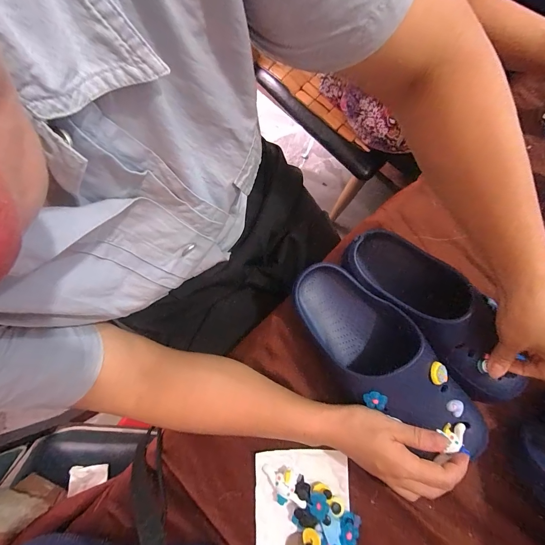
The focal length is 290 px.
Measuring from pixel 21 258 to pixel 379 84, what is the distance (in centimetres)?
30.3

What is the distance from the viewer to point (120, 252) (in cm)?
24.2

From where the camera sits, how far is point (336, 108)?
25.48 inches

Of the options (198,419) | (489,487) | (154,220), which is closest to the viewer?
(154,220)

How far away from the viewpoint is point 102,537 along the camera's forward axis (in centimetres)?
35.5

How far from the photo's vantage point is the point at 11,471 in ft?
1.606

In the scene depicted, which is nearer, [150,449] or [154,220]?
[154,220]

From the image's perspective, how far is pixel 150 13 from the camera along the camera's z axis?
0.473 feet

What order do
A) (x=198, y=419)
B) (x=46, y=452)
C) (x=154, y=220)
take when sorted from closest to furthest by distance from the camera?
(x=154, y=220)
(x=198, y=419)
(x=46, y=452)

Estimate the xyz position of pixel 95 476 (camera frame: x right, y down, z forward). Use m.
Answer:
(-0.311, 0.358, 0.510)

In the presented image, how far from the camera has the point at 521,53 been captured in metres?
0.371

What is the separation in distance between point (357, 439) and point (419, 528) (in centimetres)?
18.5

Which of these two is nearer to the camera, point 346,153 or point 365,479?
point 365,479

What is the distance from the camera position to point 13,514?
43.7 centimetres

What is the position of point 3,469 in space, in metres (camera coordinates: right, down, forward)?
(-0.444, 0.325, 0.480)

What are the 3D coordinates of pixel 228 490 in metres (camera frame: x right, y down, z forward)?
(-0.056, 0.277, 0.369)

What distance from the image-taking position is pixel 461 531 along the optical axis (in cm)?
36.2

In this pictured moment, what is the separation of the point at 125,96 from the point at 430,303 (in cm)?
36.9

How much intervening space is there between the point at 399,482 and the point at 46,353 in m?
0.365

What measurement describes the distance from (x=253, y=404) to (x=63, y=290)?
226 mm

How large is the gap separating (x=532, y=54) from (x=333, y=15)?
0.369 meters

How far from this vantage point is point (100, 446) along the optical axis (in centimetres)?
54.2

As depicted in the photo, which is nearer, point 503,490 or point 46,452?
point 503,490
